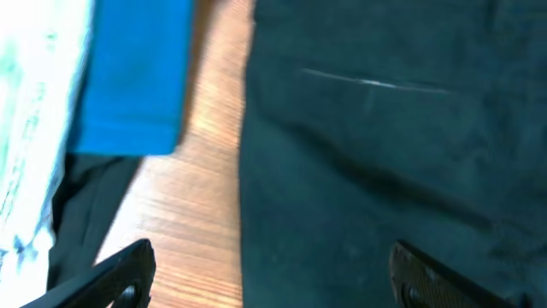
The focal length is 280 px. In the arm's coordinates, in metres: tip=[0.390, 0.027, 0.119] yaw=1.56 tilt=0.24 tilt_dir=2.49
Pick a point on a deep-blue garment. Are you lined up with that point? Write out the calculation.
Deep-blue garment: at (130, 112)
Spot straight below the gripper: (249, 155)
Gap right in the image: about -0.078 m
Gap up in the image: about 0.036 m
Image right, in the arm's axes = (cos(yaw), sin(yaw)) = (cos(1.56), sin(1.56)) = (0.011, 1.000)
Image up, in the arm's axes = (-sin(yaw), cos(yaw)) = (-1.000, 0.011)
Move = gap right * image right + gap up * image up = -0.078 * (0.011, 1.000) + 0.036 * (-1.000, 0.011) = (-0.037, -0.078) m
New position = tip + move = (0.390, 0.027) + (-0.037, -0.078) = (0.353, -0.051) m
Distance to move = sqrt((-0.037)^2 + (-0.078)^2) = 0.086 m
Lined up (within 0.02 m)? 0.086 >= 0.02, so no
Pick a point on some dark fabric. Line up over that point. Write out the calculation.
Dark fabric: at (90, 193)
Spot straight below the gripper: (249, 155)
Gap right in the image: about -0.115 m
Gap up in the image: about -0.022 m
Image right, in the arm's axes = (cos(yaw), sin(yaw)) = (cos(1.56), sin(1.56)) = (0.011, 1.000)
Image up, in the arm's axes = (-sin(yaw), cos(yaw)) = (-1.000, 0.011)
Move = gap right * image right + gap up * image up = -0.115 * (0.011, 1.000) + (-0.022) * (-1.000, 0.011) = (0.021, -0.115) m
New position = tip + move = (0.390, 0.027) + (0.021, -0.115) = (0.411, -0.088) m
Distance to move = sqrt(0.021^2 + (-0.115)^2) = 0.117 m
Lined up already (within 0.02 m)? 0.117 >= 0.02, so no
